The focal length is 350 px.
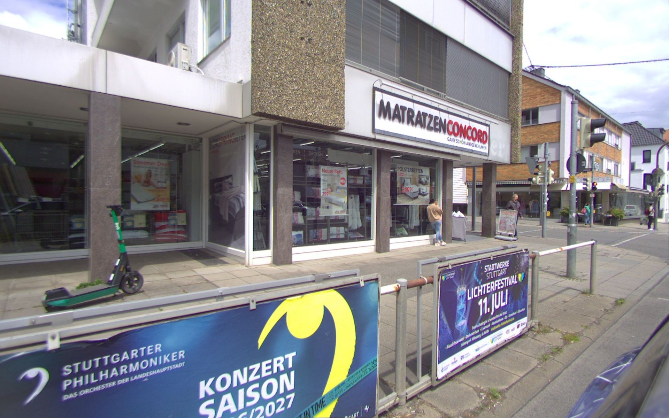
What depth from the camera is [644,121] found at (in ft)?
154

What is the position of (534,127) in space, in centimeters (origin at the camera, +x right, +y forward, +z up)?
(1586, 2681, 581)

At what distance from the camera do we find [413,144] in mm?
9849

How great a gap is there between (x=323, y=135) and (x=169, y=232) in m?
4.57

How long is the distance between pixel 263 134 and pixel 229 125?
1436mm

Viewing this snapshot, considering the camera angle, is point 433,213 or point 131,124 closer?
point 131,124

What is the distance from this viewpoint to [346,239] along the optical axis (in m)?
9.91

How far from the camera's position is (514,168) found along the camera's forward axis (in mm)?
27940

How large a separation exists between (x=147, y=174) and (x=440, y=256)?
7418mm

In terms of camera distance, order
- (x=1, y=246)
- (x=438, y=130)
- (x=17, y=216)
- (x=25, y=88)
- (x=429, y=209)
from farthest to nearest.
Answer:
(x=429, y=209) → (x=438, y=130) → (x=1, y=246) → (x=17, y=216) → (x=25, y=88)

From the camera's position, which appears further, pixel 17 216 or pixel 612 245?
pixel 612 245

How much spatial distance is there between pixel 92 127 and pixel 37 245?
4.68 metres

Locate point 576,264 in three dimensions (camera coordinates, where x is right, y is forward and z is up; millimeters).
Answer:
(5877, 8257, -1375)

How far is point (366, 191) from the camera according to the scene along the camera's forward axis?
10.4 metres

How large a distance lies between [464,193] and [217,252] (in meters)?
36.6

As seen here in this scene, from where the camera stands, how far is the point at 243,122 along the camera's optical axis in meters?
7.23

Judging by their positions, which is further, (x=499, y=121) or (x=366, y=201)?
(x=499, y=121)

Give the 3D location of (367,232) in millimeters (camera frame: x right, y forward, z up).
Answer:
(1165, 10891, -827)

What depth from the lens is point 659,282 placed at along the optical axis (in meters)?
6.92

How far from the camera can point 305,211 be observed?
8.98 meters

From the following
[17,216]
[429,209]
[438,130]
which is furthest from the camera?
[429,209]

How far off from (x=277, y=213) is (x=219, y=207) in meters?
1.88

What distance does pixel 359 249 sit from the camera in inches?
360
